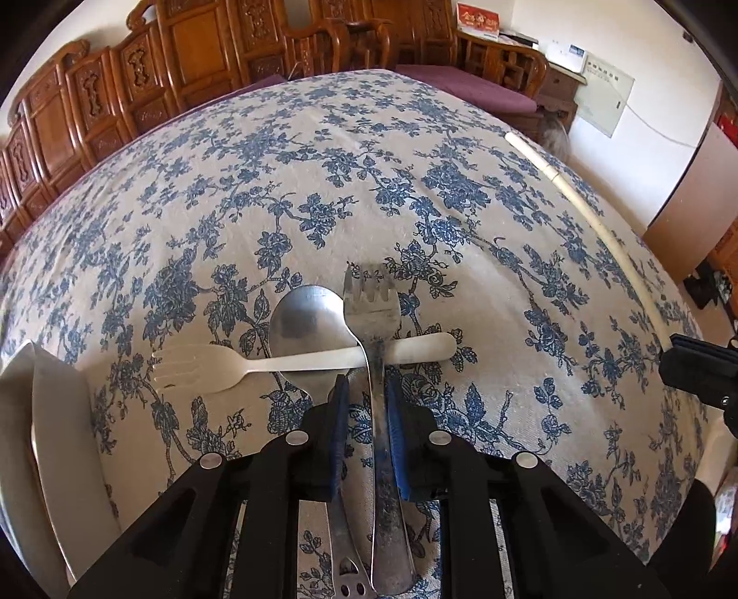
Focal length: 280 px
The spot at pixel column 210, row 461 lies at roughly 6.3 cm from the camera.
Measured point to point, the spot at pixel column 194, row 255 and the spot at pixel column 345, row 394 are 14.9 cm apart.
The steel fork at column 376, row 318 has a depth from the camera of 13.1 cm.
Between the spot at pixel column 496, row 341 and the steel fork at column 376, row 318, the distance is 6.7 cm.
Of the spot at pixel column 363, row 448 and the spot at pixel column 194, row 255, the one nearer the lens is the spot at pixel column 363, row 448.
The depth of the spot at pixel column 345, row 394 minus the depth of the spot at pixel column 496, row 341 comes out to -3.3 cm.
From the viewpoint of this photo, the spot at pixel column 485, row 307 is 15.2 cm away.
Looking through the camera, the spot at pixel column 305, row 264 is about 16.6 cm away.
